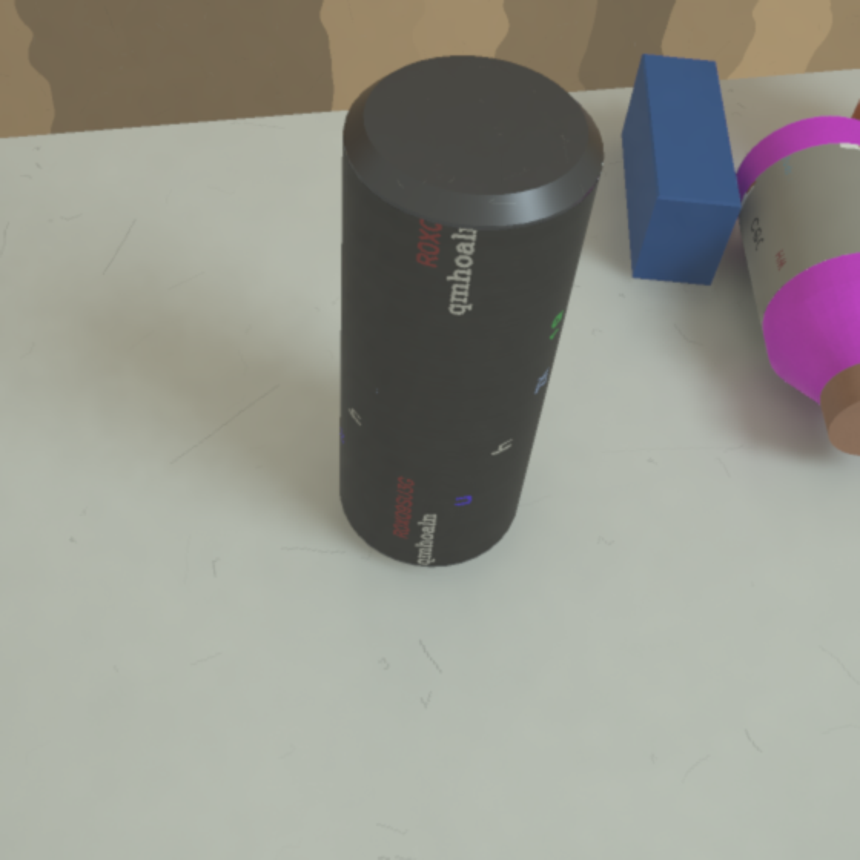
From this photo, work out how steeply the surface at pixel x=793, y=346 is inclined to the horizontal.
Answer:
86 degrees
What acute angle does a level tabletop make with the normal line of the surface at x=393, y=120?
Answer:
90 degrees
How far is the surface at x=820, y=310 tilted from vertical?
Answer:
34 degrees
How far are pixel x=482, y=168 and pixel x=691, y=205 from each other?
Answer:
0.170m
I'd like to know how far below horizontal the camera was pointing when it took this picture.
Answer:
52 degrees
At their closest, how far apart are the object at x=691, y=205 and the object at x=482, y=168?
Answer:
0.095m
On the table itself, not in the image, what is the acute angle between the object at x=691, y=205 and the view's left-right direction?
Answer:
86 degrees
